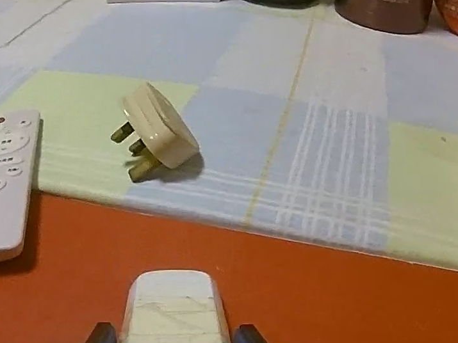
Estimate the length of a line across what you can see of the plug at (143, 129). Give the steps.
Physical size ≈ 5.0 cm
Endpoints: (123, 97), (168, 168)
Size in the image = √((168 − 123)² + (168 − 97)²) = 84 px
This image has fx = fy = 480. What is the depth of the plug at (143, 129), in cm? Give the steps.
Distance from the camera = focal length × physical size / size in the image = 480 × 5.0 / 84 = 28.6 cm
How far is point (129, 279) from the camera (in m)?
0.23
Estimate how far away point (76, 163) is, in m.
0.30
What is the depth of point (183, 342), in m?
0.14
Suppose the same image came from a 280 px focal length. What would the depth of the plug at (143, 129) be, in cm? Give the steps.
Distance from the camera = focal length × physical size / size in the image = 280 × 5.0 / 84 = 16.7 cm
